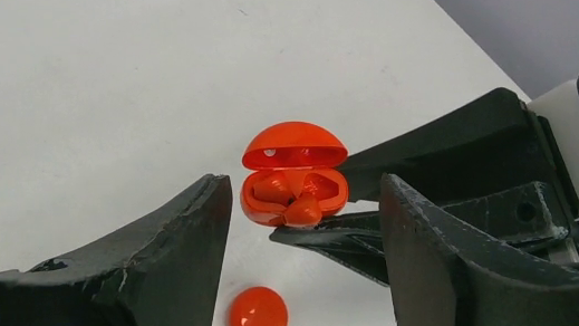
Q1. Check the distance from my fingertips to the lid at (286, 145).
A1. roughly 43 mm

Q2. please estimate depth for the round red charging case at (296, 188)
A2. roughly 194 mm

